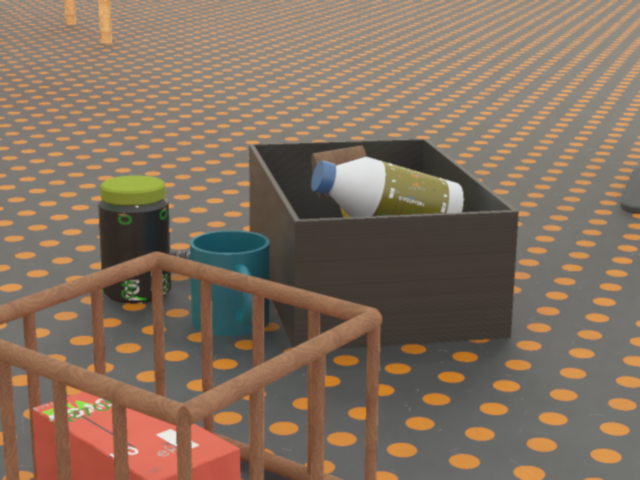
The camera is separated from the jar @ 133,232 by one hundred thirteen centimetres.
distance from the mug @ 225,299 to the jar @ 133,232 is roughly thirteen centimetres
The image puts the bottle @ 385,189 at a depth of one hundred eleven centimetres.
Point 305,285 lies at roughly one hundred three centimetres from the camera.
